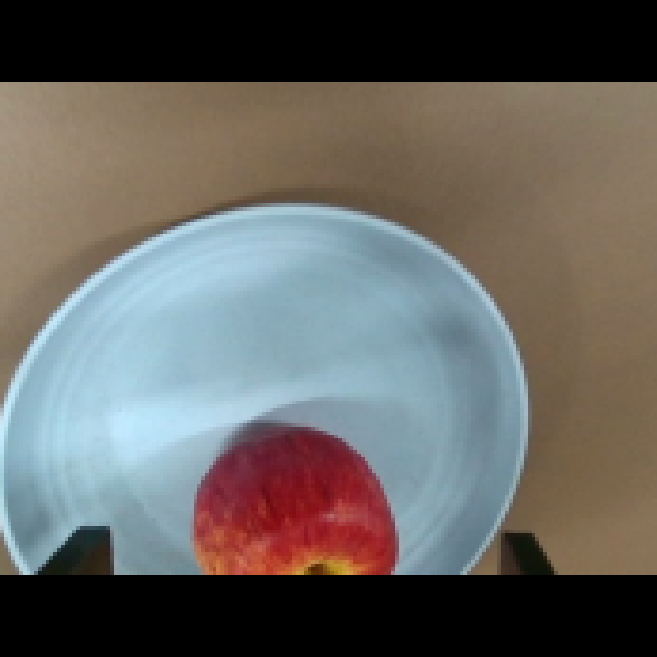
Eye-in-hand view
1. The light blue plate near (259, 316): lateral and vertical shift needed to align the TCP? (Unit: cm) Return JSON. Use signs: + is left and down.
{"left_cm": 2.3, "down_cm": -5.7}
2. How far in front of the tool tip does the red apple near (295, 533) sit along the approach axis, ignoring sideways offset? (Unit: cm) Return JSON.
{"result_cm": 4.3}
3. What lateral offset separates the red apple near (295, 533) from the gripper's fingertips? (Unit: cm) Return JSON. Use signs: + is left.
{"left_cm": 0.7}
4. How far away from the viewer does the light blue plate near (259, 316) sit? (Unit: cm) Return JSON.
{"result_cm": 24.4}
